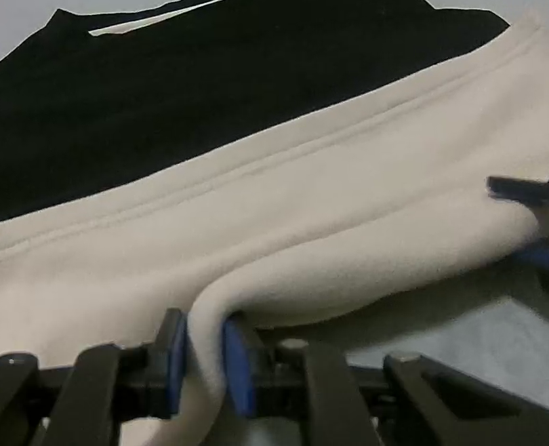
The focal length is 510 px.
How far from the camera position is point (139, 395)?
0.311 ft

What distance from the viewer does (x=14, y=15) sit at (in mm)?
383

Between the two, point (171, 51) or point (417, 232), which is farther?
point (171, 51)

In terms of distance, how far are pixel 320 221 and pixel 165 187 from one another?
69 mm

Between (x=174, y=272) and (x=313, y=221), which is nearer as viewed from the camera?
(x=174, y=272)

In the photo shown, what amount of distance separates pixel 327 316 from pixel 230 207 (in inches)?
2.58

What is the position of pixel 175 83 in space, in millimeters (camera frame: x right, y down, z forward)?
(-56, -80, 279)

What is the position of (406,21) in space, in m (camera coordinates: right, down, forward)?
(0.097, -0.142, 0.333)

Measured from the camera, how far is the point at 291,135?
23.9 centimetres

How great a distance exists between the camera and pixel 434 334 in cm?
18.5

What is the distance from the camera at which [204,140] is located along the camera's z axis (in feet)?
0.804

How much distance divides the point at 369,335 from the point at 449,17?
265mm

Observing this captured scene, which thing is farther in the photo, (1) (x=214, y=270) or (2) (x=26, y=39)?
(2) (x=26, y=39)

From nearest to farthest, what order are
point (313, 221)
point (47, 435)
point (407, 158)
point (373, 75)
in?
1. point (47, 435)
2. point (313, 221)
3. point (407, 158)
4. point (373, 75)

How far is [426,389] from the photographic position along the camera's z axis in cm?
8.4

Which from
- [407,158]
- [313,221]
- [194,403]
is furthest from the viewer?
[407,158]

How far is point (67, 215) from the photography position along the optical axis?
20.2 cm

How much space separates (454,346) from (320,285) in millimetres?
64

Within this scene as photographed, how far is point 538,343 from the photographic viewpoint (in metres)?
0.181

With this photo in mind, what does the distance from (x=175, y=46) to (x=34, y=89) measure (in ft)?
0.308

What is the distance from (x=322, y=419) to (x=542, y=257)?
147 mm

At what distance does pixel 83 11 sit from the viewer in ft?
1.236

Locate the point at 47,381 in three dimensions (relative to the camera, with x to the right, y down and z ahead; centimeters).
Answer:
(-4.3, 3.2, 8.9)
